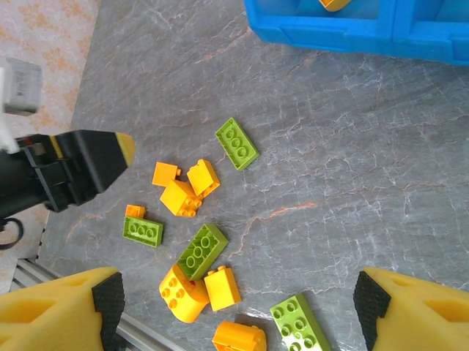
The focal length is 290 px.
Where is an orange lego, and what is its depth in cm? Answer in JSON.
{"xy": [186, 297], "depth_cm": 31.5}
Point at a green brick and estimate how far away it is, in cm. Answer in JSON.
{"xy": [209, 241], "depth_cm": 34.6}
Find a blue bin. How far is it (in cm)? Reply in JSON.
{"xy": [427, 29], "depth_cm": 21.6}
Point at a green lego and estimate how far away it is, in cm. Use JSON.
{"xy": [231, 137], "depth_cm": 35.6}
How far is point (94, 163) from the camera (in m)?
0.26
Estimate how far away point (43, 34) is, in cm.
64.6
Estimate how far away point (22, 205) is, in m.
0.24
